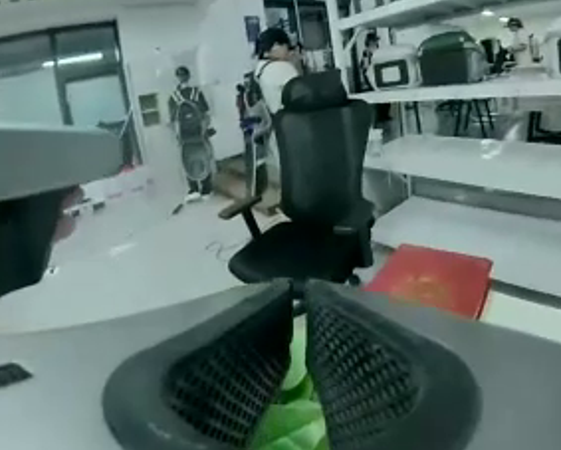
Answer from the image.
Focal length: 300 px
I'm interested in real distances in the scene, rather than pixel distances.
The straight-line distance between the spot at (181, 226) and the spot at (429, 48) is 257.2 cm.
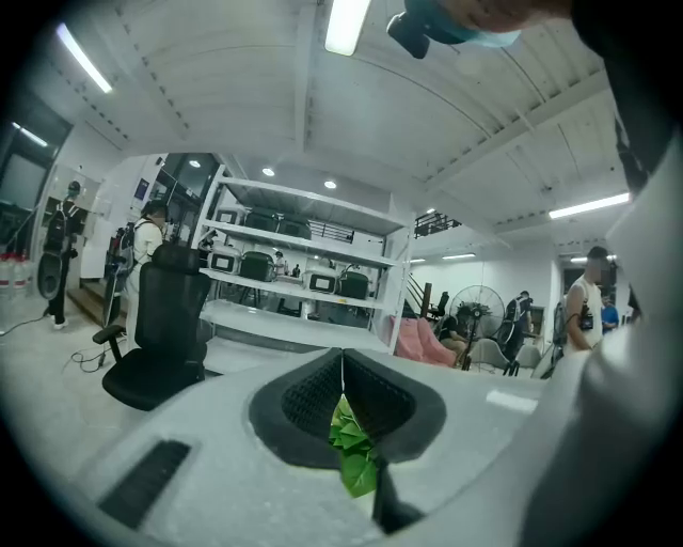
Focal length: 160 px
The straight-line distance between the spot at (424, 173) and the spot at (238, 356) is 339.1 cm.
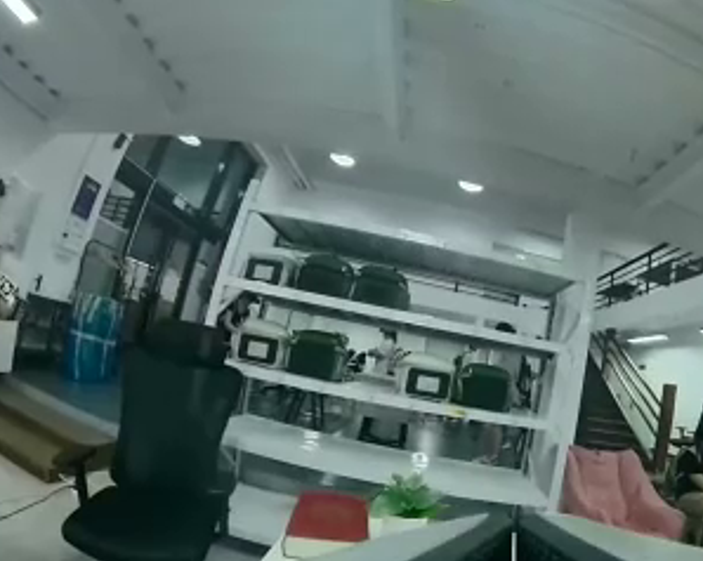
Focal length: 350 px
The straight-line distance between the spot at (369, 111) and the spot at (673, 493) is 404.2 cm.
